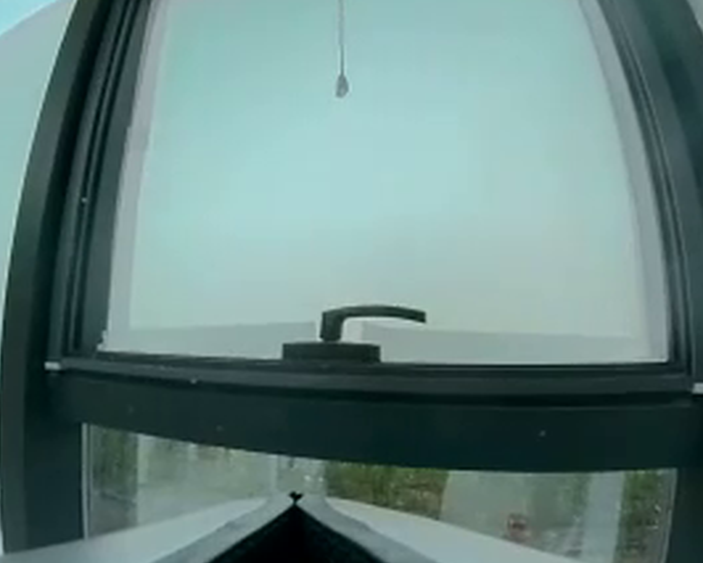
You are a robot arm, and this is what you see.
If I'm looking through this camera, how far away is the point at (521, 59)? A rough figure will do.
523 mm.
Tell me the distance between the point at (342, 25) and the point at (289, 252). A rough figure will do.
388 mm.
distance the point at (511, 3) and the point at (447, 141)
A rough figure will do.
276 mm.
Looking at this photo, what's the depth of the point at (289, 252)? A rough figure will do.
526 mm.
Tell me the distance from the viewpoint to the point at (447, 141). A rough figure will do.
519 mm.
